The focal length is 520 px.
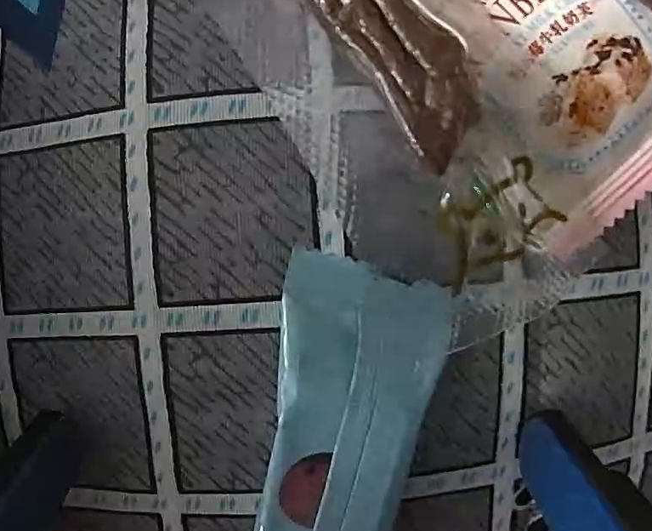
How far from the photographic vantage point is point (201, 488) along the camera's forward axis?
0.110 meters

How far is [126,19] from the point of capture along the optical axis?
0.101m

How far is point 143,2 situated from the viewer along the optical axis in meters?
0.100

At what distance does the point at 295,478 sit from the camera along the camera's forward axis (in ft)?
0.308

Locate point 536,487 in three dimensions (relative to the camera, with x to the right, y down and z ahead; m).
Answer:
(0.046, 0.048, 0.100)

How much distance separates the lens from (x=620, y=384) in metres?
0.113

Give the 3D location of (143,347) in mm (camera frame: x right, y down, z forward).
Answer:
(-39, 18, 107)

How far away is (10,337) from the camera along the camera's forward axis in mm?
106

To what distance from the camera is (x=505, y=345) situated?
0.362 ft

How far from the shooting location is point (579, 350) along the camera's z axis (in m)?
0.112

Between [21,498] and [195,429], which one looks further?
[195,429]

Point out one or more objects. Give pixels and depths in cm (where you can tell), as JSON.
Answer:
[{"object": "light-blue flat snack wrapper", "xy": [345, 453]}, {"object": "grey grid-patterned tablecloth", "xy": [191, 190], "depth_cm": 10.5}]

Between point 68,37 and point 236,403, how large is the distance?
0.091 metres

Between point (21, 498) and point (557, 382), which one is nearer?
point (21, 498)

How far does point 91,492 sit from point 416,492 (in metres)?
0.078

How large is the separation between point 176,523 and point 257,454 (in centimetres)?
2.9

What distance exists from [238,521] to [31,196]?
89 millimetres

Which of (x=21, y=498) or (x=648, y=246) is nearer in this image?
(x=21, y=498)
